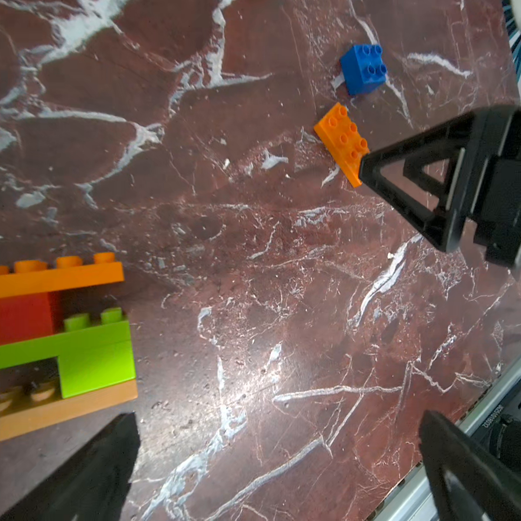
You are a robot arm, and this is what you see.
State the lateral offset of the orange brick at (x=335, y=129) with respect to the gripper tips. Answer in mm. right by 54
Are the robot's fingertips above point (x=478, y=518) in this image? yes
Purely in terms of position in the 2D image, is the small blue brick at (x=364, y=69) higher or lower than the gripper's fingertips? higher
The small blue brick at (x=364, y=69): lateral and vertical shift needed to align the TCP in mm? right by 82 / up by 114
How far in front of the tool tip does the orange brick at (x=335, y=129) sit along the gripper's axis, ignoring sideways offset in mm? 228
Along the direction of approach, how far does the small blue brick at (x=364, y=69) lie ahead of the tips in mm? 257
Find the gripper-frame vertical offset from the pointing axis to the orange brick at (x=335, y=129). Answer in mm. up by 67
